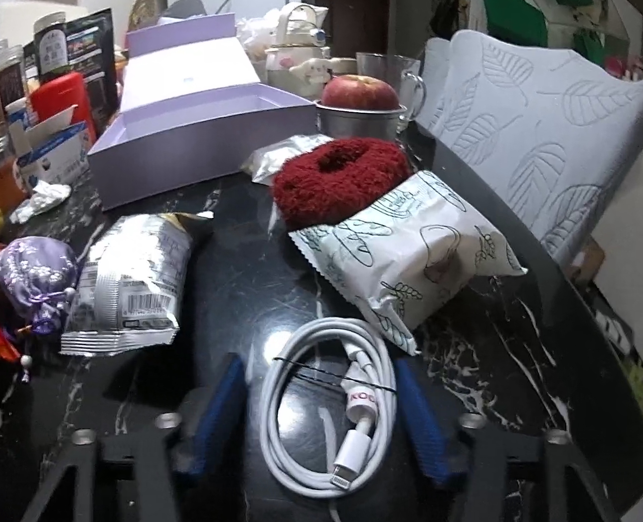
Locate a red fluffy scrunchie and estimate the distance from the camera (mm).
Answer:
(337, 181), 170 mm

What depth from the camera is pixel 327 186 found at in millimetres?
167

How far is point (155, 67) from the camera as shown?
0.412 metres

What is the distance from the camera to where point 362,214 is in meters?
0.140

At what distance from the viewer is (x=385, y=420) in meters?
0.095

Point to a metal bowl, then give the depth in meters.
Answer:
(360, 108), 0.260 meters

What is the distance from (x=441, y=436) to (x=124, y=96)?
55.3 cm

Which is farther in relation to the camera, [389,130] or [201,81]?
[201,81]

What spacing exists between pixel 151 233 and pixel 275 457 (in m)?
0.117

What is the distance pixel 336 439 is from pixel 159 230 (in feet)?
0.416

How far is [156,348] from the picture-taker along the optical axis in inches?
5.11

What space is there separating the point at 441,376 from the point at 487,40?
1.976ft

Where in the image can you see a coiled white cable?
(272, 407)

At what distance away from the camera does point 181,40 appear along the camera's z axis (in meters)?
0.454

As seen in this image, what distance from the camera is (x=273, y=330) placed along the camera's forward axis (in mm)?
142

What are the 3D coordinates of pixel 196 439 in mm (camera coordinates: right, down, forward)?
(-34, 47, 67)

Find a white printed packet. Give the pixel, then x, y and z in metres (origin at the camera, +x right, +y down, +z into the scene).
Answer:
(418, 256), at (0.037, -0.002, 0.113)

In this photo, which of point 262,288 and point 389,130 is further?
point 389,130

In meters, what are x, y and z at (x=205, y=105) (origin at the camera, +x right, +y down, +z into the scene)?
(-0.175, -0.238, 0.405)

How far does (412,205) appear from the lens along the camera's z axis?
0.427 feet

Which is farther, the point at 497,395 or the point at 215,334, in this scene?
the point at 215,334
